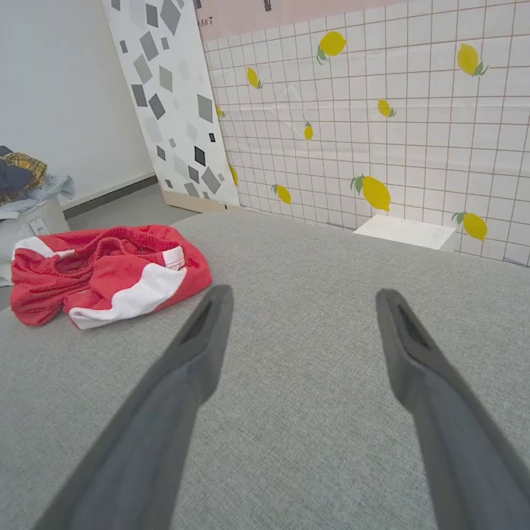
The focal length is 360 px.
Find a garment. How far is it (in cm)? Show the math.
Pixel: (115, 273)
Edge pixels: (13, 287), (207, 266)
Size in the image = √((207 − 13)² + (287 − 266)²) = 195 px
Actual size ≈ 20.4 cm
Distance = focal length × actual size / size in the image = 360 × 20.4 / 195 = 37.7 cm
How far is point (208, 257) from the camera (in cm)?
44.2
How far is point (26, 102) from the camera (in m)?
1.527
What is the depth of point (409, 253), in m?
0.391
